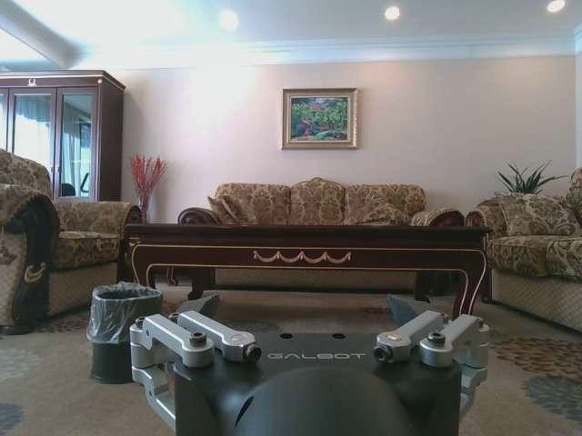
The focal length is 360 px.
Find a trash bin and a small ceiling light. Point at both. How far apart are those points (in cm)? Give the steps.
Trash bin: at (118, 303), depth ≈ 109.7 cm
Small ceiling light: at (227, 18), depth ≈ 342.8 cm
Gap across the image ≈ 222.8 cm
Depth gap = 342.8 - 109.7 = 233.1 cm
Total distance = √(gap across the image² + depth gap²) = √(222.8² + 233.1²) = 322.5 cm
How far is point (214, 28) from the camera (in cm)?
361.5
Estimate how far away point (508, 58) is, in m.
3.65
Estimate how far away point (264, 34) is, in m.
3.72
